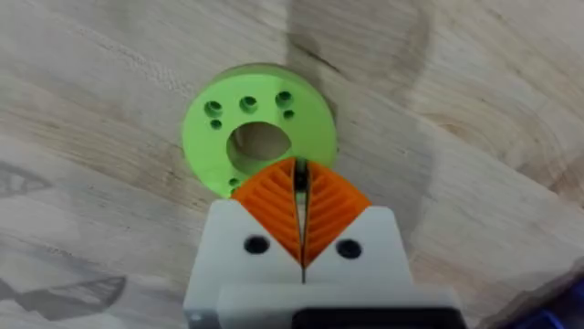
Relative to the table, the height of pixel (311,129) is 20 millimetres.
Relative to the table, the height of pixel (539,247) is 0 millimetres.
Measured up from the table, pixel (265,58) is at 0 millimetres.
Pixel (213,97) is 19 millimetres above the table.
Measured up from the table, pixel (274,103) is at 20 millimetres.
